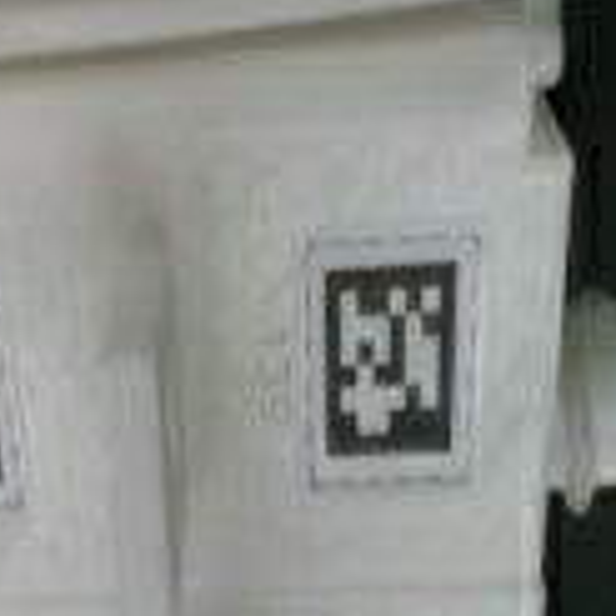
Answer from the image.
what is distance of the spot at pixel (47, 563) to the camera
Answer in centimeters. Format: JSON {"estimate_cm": 13.4}
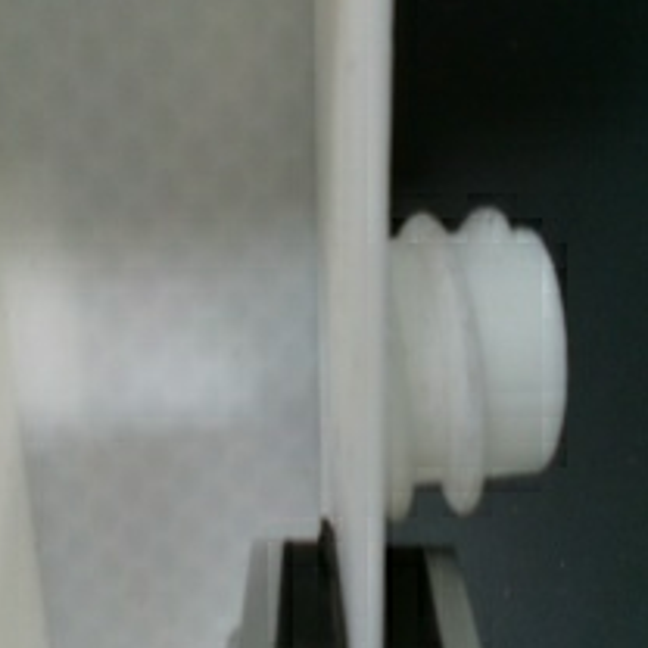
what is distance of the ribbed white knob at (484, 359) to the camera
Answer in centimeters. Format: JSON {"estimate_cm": 6.7}
